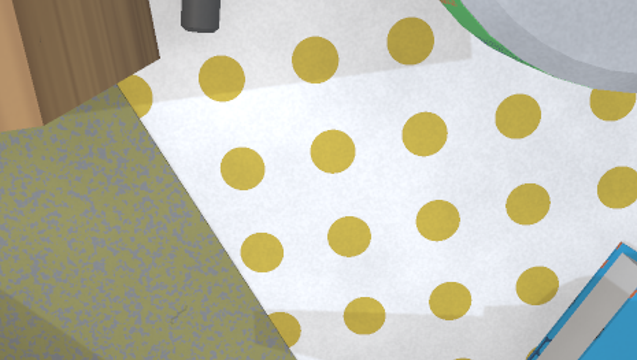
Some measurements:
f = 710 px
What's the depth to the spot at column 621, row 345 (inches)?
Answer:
6.3 inches
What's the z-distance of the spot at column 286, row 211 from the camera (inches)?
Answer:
6.7 inches
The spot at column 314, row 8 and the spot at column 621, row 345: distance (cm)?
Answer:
10.2 centimetres
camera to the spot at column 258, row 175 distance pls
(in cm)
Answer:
16.8 centimetres
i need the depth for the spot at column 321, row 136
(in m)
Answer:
0.165 metres
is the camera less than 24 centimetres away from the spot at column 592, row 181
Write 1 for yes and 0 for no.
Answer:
1
